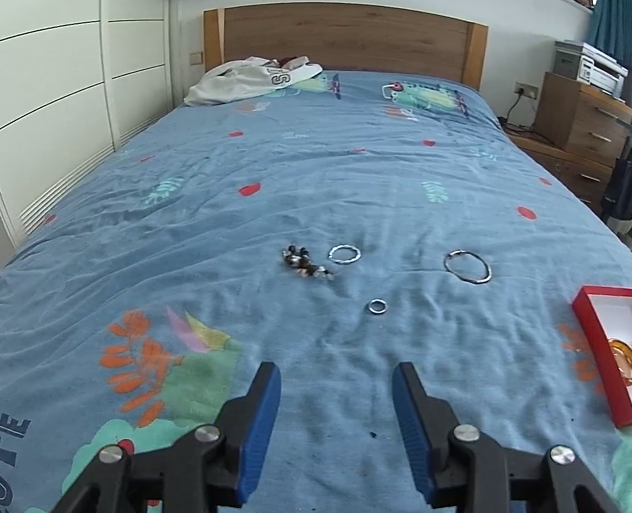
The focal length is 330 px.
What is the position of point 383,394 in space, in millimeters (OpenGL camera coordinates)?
(62, -130, -291)

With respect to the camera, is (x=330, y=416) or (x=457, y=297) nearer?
(x=330, y=416)

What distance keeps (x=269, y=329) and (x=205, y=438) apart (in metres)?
0.28

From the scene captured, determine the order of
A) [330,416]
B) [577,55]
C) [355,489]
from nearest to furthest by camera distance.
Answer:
[355,489]
[330,416]
[577,55]

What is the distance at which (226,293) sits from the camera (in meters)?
0.38

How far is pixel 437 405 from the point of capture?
0.282 feet

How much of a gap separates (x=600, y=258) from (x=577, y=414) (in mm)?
378

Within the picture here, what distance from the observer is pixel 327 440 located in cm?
25.6

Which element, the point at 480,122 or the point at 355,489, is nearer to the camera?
the point at 355,489

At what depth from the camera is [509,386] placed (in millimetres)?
282

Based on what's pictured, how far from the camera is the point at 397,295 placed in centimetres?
38.6

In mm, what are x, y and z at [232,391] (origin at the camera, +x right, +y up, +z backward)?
(-80, -126, -289)

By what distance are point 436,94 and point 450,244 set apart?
114.2cm

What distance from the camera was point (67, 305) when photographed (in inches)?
14.63

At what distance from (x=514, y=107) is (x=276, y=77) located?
1440 millimetres

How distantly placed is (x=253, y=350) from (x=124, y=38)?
168.1 centimetres

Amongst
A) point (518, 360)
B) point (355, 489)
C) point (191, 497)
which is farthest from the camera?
point (518, 360)

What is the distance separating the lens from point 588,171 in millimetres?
1421

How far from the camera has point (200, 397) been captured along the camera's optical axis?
28.4 cm

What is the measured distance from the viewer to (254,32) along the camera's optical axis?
153.1 centimetres

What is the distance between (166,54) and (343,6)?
1068 mm

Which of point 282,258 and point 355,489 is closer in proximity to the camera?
point 355,489

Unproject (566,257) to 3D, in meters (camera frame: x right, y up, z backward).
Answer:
(0.430, 0.007, -0.459)
